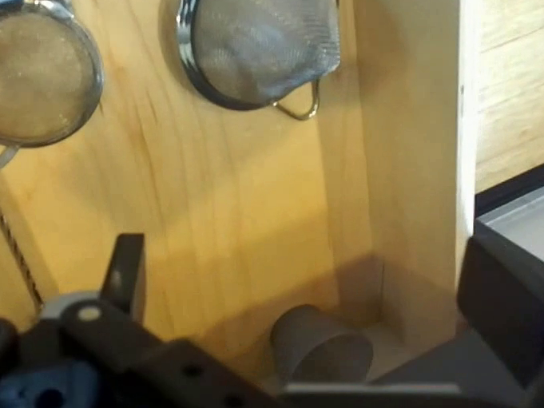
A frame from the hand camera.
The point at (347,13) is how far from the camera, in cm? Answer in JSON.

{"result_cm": 35.1}

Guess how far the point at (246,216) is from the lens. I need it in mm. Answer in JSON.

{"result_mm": 390}

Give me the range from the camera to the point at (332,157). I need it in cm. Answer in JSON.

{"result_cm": 40.1}

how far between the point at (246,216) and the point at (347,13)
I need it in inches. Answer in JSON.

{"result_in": 5.5}

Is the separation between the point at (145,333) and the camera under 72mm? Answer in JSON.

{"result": false}

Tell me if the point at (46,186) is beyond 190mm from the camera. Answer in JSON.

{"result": true}

